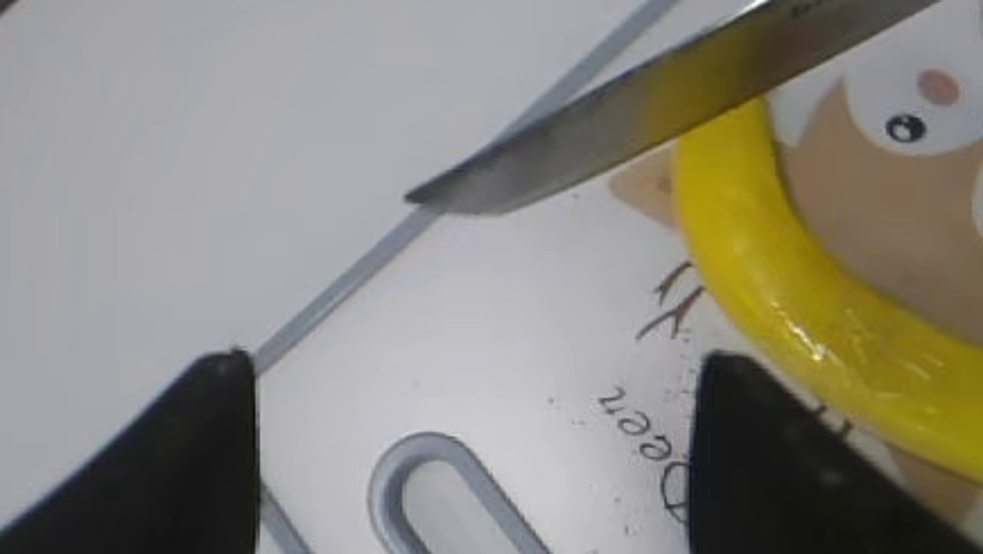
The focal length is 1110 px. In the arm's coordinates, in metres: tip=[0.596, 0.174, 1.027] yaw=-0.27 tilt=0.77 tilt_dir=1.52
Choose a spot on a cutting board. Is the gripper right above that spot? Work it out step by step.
Cutting board: at (502, 378)
Where the gripper would land: (623, 549)
Gap right in the picture ≈ -0.036 m
Gap up in the picture ≈ 0.052 m
Picture right, in the arm's axes = (cos(yaw), sin(yaw)) = (cos(-0.27), sin(-0.27)) = (0.964, -0.267)
Picture up, in the arm's axes = (-sin(yaw), cos(yaw)) = (0.267, 0.964)
Move = gap right × picture right + gap up × picture up = -0.036 × (0.964, -0.267) + 0.052 × (0.267, 0.964) = (-0.021, 0.060) m
New position = tip + move = (0.596, 0.174) + (-0.021, 0.060) = (0.575, 0.234) m
Distance to move = √((-0.021)² + 0.060²) = 0.064 m
Lined up (within 0.02 m)? 0.064 ≥ 0.02, so no
